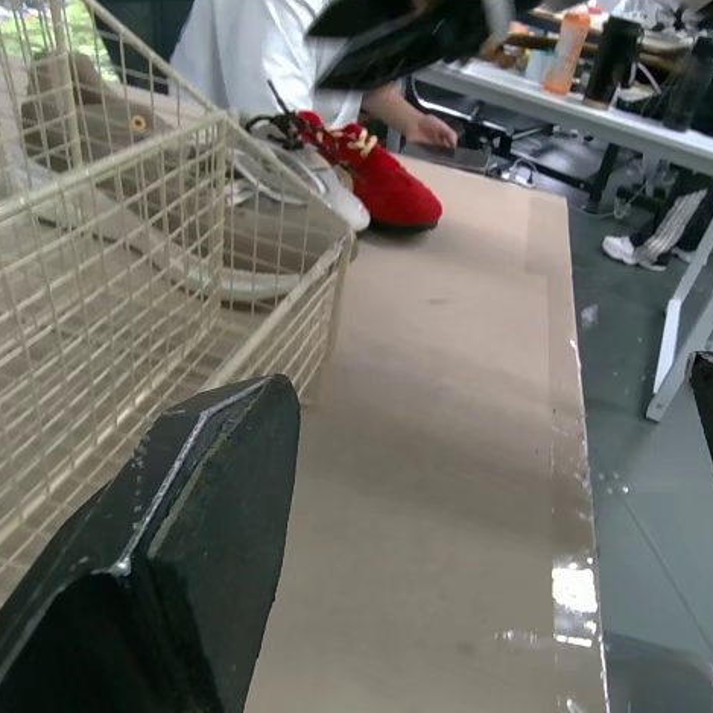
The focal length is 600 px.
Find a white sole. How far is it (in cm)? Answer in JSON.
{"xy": [202, 275], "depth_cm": 34.1}
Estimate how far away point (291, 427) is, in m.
0.092
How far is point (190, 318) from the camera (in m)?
0.339
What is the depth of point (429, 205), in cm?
51.7
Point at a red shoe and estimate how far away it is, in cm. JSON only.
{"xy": [402, 204], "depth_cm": 51.0}
